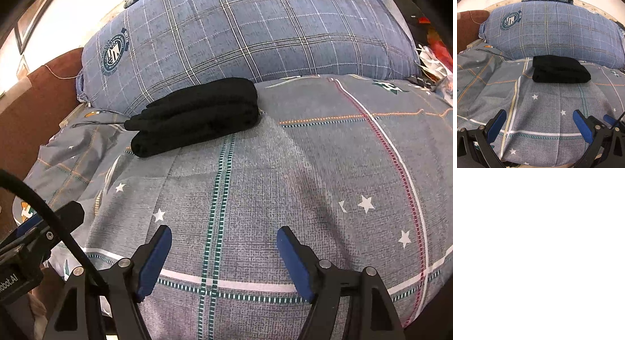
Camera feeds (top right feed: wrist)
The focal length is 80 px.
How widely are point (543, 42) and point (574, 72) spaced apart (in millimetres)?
301

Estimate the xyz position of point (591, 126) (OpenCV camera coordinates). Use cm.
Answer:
(5.4, 4.4, 6.2)

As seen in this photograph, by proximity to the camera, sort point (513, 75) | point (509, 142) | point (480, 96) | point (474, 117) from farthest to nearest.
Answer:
point (513, 75) → point (480, 96) → point (474, 117) → point (509, 142)

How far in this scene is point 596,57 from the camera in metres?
0.454

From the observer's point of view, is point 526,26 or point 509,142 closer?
point 509,142

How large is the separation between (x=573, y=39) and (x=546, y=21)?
205 millimetres

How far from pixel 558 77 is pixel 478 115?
0.286 meters

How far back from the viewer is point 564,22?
0.379 meters

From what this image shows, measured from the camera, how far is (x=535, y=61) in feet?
0.930

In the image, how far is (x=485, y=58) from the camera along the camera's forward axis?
318 millimetres

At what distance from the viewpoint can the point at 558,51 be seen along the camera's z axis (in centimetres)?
46.1

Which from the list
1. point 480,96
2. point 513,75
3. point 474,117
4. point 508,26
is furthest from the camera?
point 508,26

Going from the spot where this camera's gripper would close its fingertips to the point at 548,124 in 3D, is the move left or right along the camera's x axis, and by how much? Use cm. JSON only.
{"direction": "right", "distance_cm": 2.1}

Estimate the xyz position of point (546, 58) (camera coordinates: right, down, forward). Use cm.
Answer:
(2.2, -9.6, 29.5)

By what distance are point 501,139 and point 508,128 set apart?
3.7 cm

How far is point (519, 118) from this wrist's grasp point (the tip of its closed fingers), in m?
0.086

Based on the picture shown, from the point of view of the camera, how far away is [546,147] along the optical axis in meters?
0.139

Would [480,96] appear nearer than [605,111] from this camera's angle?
No

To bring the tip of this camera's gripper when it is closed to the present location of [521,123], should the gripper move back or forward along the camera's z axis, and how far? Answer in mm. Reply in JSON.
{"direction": "forward", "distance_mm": 45}

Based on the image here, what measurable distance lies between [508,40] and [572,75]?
0.438 metres

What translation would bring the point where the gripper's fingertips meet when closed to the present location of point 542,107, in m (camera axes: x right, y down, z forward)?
(0.008, 0.025, 0.079)

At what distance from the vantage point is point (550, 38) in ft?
1.399

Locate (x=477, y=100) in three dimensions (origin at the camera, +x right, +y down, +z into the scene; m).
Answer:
(-0.225, 0.058, 0.211)

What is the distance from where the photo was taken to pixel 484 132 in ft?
0.170

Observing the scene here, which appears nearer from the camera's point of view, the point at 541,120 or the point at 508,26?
the point at 541,120

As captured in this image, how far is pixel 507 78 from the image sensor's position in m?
0.320

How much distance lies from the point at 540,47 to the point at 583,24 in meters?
0.351
